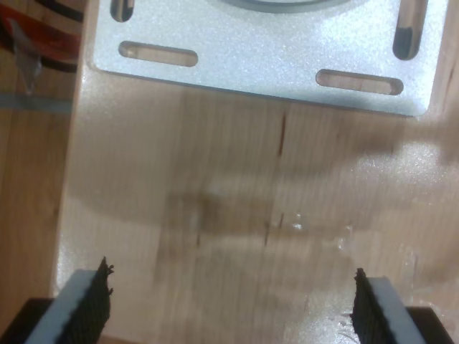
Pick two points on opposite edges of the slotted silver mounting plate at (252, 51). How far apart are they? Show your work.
Real size ~ 12.8 cm
Edge pixels: (93, 58), (437, 58)
Size in the image = 437 - 93 = 344 px
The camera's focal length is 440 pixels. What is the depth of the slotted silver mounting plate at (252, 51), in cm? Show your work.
Distance from the camera = focal length * real size / size in the image = 440 * 12.8 / 344 = 16.4 cm
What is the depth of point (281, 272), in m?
0.175
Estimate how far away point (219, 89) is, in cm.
16.9
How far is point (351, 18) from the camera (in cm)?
15.9
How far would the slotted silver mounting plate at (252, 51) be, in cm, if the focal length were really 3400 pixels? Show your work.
Distance from the camera = focal length * real size / size in the image = 3400 * 12.8 / 344 = 126.5 cm
